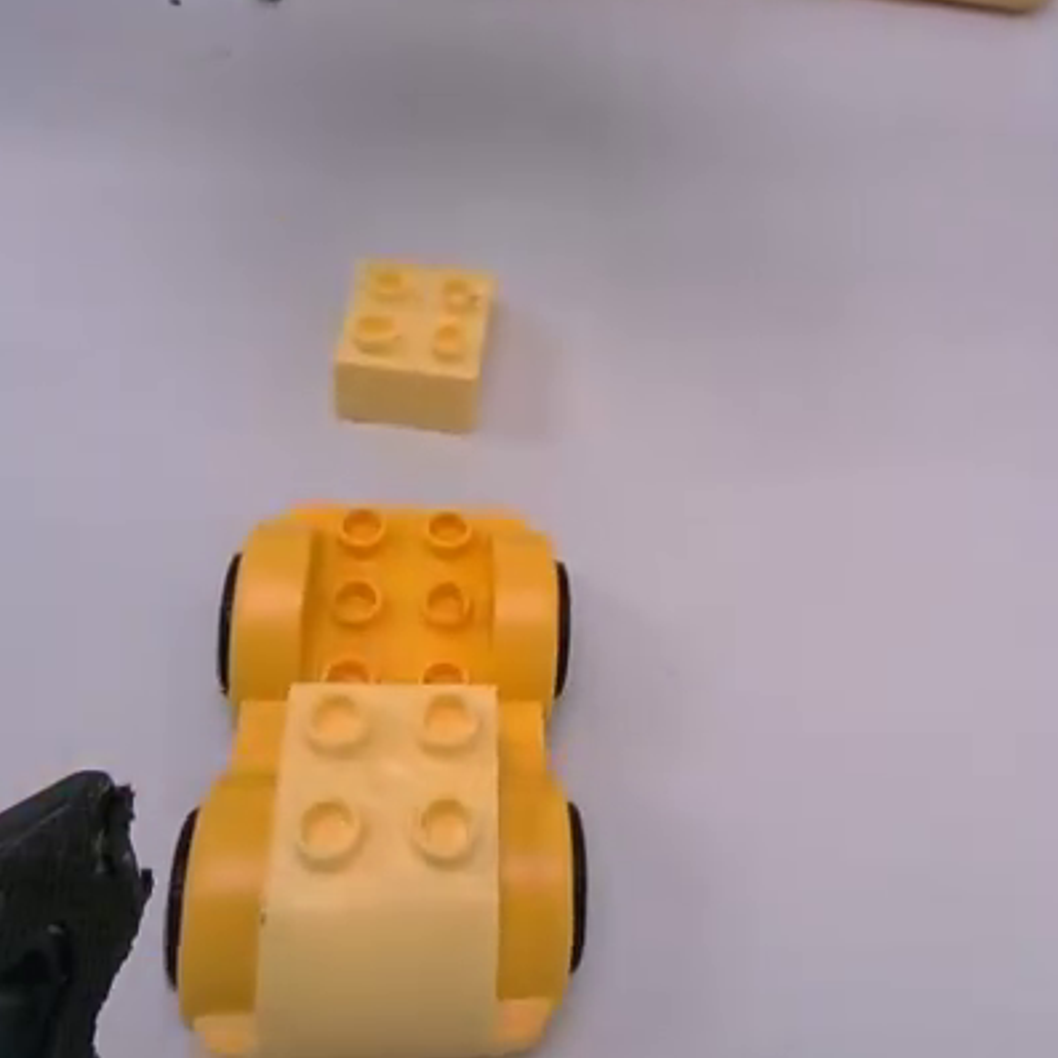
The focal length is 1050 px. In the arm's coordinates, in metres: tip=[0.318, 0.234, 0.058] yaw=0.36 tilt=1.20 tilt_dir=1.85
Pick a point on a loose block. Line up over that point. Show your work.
Loose block: at (414, 345)
Going straight down, the gripper lands at: (540, 1037)
Offset right in the image ≈ -0.037 m
Offset up in the image ≈ 0.137 m
Image right, in the arm's axes = (cos(yaw), sin(yaw)) = (cos(0.36), sin(0.36)) = (0.936, 0.352)
Image up, in the arm's axes = (-sin(yaw), cos(yaw)) = (-0.352, 0.936)
Move = offset right × image right + offset up × image up = -0.037 × (0.936, 0.352) + 0.137 × (-0.352, 0.936) = (-0.083, 0.115) m
Goal = tip + move = (0.318, 0.234) + (-0.083, 0.115) = (0.235, 0.349) m
Distance to move = √((-0.083)² + 0.115²) = 0.142 m
Lined up before moving (within 0.02 m)? 0.142 ≥ 0.02, so no
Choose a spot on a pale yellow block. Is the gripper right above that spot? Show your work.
Pale yellow block: at (379, 891)
Going straight down, the gripper lands at: (540, 1037)
Offset right in the image ≈ -0.025 m
Offset up in the image ≈ 0.013 m
Image right, in the arm's axes = (cos(yaw), sin(yaw)) = (cos(0.36), sin(0.36)) = (0.936, 0.352)
Image up, in the arm's axes = (-sin(yaw), cos(yaw)) = (-0.352, 0.936)
Move = offset right × image right + offset up × image up = -0.025 × (0.936, 0.352) + 0.013 × (-0.352, 0.936) = (-0.028, 0.003) m
Goal = tip + move = (0.318, 0.234) + (-0.028, 0.003) = (0.290, 0.237) m
Distance to move = √((-0.028)² + 0.003²) = 0.028 m
Lined up (within 0.02 m)? 0.028 ≥ 0.02, so no
